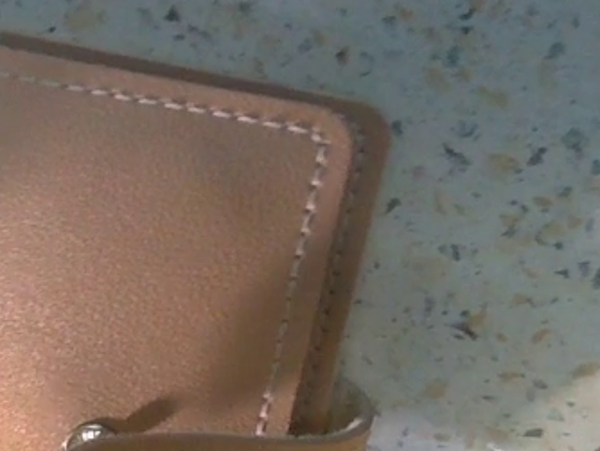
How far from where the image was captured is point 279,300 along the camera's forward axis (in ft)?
0.29

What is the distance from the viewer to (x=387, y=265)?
0.342 feet

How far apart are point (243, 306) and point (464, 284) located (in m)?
0.03

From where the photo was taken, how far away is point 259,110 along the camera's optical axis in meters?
0.08

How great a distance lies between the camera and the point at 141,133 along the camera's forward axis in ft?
0.27

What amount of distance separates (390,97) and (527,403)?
5.0 centimetres

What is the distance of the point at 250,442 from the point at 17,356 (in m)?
0.03

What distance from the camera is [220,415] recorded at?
0.09 meters

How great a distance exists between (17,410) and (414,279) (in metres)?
0.06

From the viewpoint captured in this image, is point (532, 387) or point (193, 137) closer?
point (193, 137)

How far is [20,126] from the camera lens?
0.276ft

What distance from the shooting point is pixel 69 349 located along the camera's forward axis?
9.1cm

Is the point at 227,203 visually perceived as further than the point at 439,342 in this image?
No

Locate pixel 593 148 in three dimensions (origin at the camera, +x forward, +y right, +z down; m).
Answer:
(0.097, 0.039, -0.010)

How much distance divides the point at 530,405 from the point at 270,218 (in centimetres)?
5.1

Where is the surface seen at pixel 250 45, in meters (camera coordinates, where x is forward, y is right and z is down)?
(0.098, -0.007, -0.025)

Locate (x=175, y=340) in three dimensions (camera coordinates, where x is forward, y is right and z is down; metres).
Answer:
(0.090, -0.016, 0.015)

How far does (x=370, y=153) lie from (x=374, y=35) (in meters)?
0.02

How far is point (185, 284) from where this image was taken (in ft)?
0.29

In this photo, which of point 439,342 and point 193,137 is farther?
point 439,342

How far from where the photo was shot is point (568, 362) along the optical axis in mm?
105
